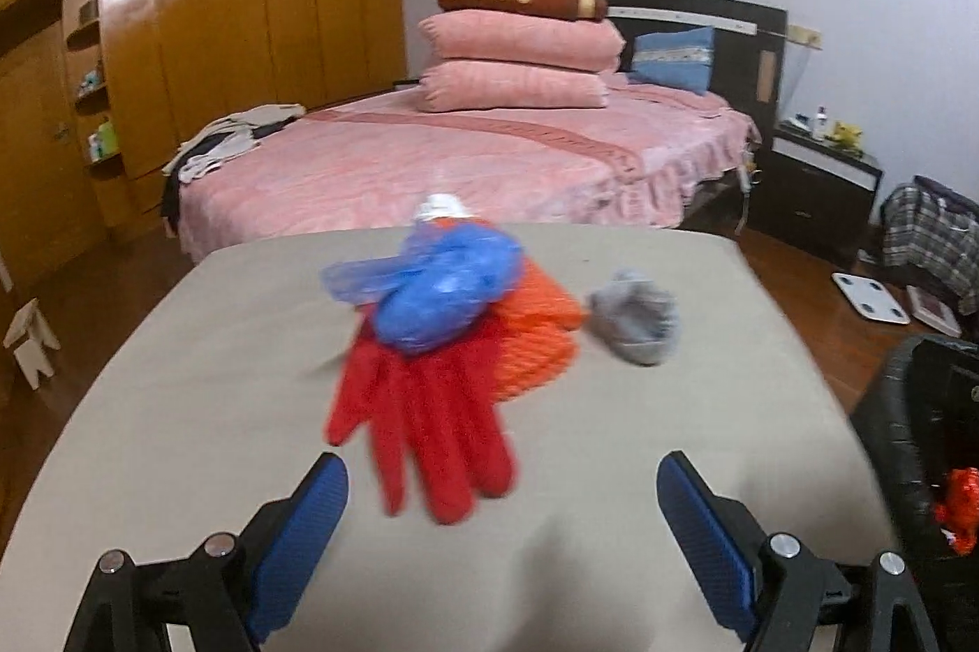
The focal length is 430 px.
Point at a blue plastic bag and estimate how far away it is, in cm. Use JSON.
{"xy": [447, 273], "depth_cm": 21.2}
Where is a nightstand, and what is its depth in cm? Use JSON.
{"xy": [815, 195], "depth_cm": 129.3}
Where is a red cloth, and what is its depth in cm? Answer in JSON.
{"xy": [428, 403], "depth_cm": 20.2}
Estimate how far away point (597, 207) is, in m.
0.779
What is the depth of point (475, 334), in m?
0.231
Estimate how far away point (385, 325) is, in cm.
21.3
